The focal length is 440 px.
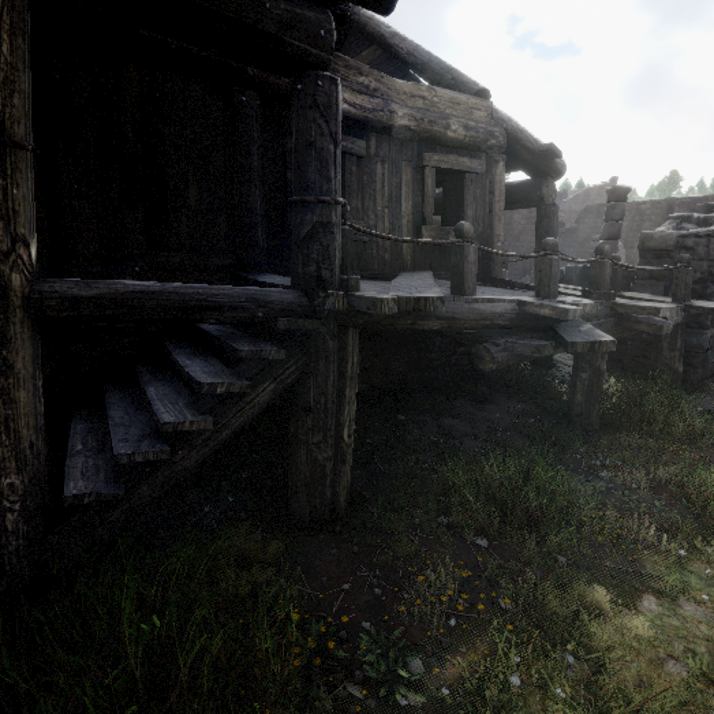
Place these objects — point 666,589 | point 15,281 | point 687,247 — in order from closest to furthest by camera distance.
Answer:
point 15,281
point 666,589
point 687,247

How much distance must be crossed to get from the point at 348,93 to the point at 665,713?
681 centimetres

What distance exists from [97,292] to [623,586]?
4491 mm

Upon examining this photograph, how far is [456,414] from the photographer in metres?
7.08

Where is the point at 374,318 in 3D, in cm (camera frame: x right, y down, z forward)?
(15, -35, 401)

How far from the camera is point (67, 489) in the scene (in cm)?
286

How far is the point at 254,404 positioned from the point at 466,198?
579cm

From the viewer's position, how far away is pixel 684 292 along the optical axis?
25.4ft

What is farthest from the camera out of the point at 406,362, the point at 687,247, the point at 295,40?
the point at 687,247

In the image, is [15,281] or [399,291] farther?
[399,291]

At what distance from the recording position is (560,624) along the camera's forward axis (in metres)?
3.00

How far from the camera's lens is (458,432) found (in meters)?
6.45

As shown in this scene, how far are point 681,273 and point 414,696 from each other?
801 cm

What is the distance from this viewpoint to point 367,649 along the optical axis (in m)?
2.86

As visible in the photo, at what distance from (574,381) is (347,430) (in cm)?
445

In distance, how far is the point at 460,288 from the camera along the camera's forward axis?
4.79 meters

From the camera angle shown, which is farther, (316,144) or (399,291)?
(399,291)

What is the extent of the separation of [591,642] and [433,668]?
3.19 feet

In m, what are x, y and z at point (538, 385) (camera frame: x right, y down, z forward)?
(3.44, 0.53, 8.61)

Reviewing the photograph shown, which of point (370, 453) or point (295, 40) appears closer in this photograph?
point (295, 40)

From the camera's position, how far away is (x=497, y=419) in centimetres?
705

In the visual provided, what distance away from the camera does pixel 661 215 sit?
114ft

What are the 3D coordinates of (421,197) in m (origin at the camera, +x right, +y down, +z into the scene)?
(1.02, -2.59, 7.11)
